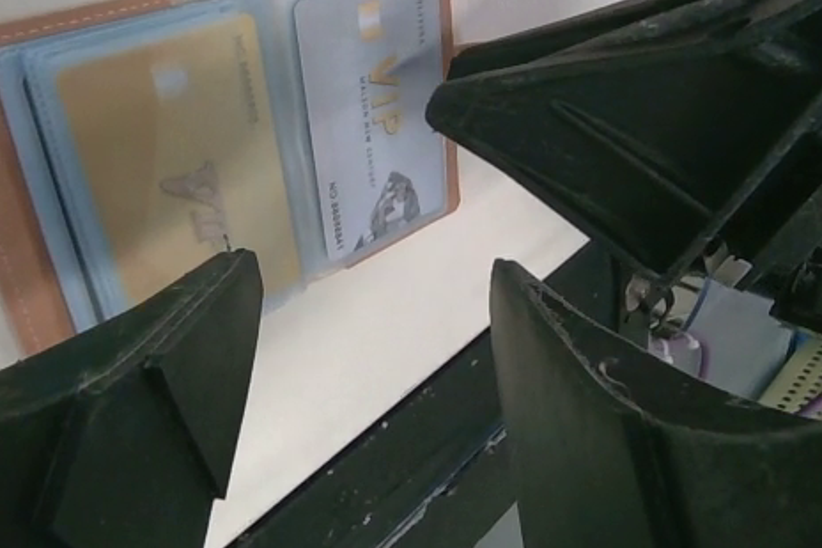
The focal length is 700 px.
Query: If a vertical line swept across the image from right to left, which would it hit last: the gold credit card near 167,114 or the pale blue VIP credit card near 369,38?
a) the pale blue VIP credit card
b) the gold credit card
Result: b)
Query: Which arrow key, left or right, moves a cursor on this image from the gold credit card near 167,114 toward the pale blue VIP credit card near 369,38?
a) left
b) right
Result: b)
